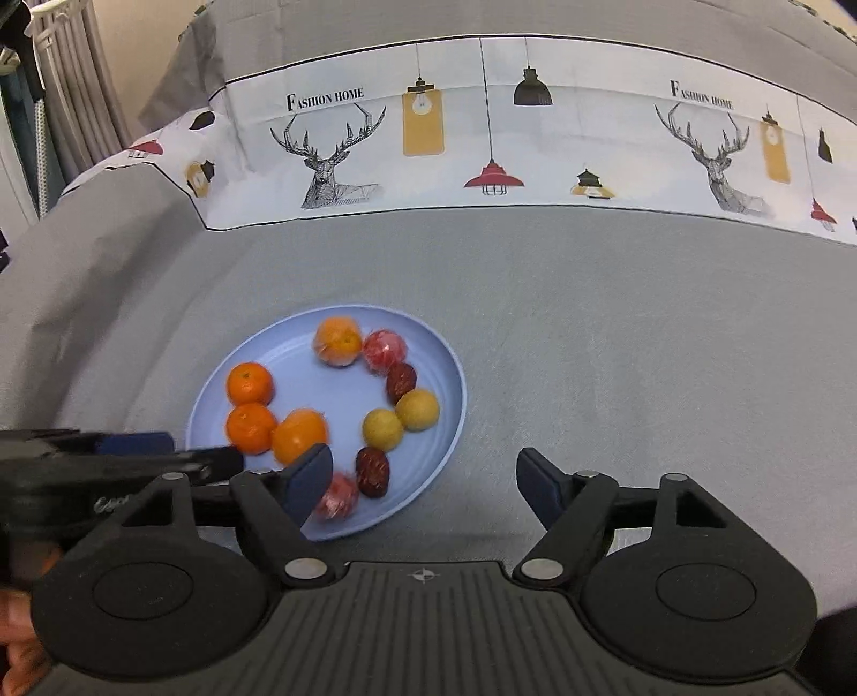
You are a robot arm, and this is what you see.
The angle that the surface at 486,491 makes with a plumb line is 90°.
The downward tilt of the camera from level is 45°.
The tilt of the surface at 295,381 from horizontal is 2°.
